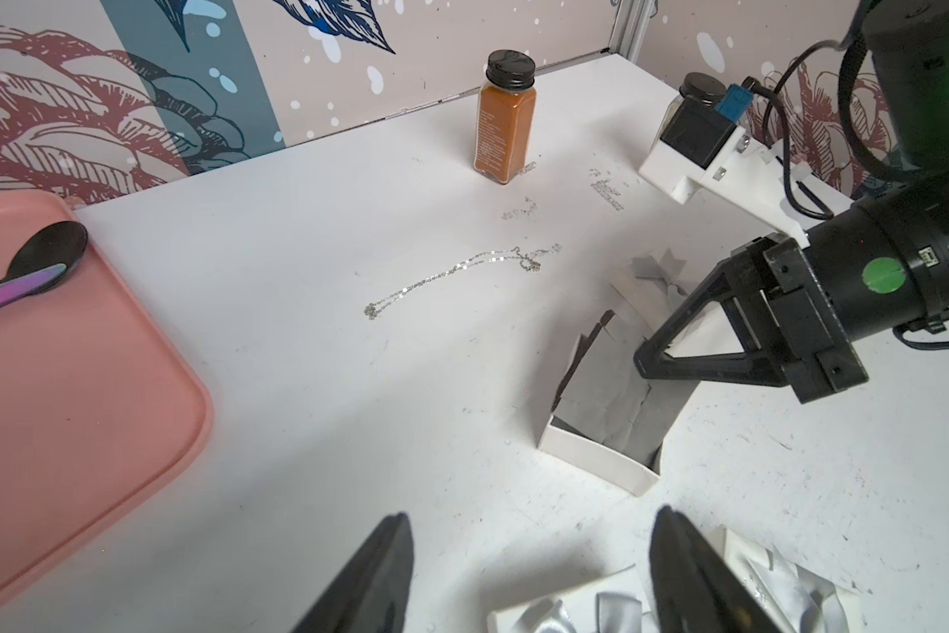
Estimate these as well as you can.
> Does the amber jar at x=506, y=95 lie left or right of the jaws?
left
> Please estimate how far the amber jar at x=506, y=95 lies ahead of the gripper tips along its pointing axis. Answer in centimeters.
~34.0 cm
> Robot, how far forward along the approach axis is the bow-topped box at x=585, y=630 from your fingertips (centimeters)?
~4.3 cm
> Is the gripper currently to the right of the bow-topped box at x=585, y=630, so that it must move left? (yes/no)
no
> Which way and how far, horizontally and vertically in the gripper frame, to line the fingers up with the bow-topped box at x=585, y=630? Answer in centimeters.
right by 2.5 cm, down by 12.5 cm
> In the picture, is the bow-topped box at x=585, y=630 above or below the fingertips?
below
